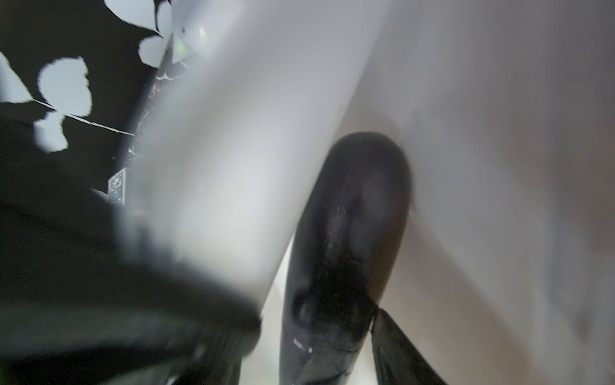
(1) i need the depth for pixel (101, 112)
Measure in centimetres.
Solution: 46.3 cm.
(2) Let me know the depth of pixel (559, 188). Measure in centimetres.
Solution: 14.4 cm.
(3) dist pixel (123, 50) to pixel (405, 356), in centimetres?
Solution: 65.8 cm.
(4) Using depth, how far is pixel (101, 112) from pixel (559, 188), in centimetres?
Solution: 70.6 cm.
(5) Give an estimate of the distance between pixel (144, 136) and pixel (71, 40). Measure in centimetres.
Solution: 18.9 cm.
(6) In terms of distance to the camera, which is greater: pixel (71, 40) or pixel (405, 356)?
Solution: Pixel (71, 40).
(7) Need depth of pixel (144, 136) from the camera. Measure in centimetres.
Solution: 44.9 cm.
